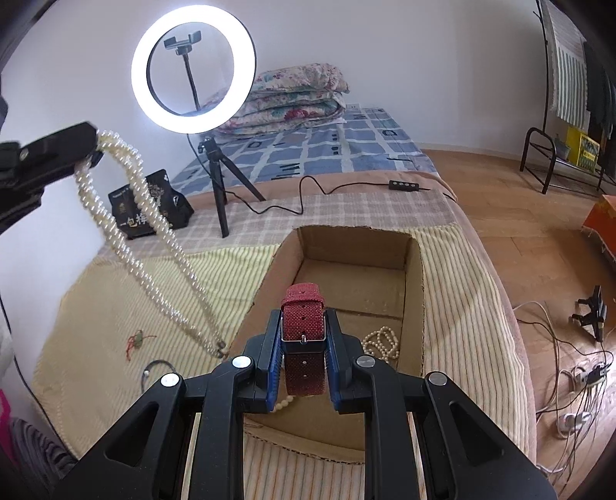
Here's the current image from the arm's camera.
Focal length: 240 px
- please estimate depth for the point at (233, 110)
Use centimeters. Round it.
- 34 centimeters
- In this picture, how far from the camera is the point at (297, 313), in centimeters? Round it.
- 11 centimeters
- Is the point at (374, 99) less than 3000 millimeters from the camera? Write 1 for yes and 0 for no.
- 1
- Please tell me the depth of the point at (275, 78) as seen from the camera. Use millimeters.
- 853 millimeters
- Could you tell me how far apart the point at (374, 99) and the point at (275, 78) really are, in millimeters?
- 749 millimeters
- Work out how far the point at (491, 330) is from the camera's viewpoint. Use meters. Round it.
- 0.22 meters
